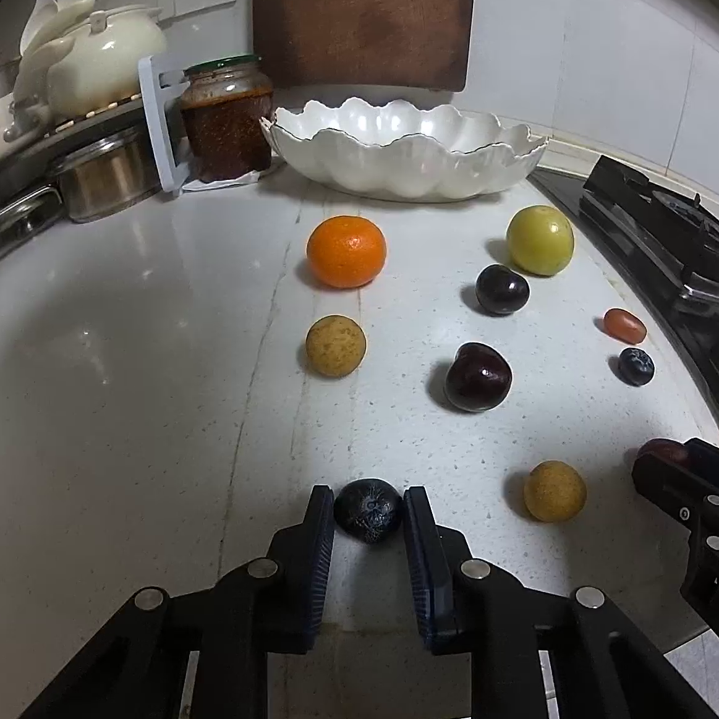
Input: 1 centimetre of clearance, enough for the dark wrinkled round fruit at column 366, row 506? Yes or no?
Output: No
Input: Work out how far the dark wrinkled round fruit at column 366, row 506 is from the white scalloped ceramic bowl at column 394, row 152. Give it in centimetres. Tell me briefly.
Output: Best guess: 23.5 centimetres.
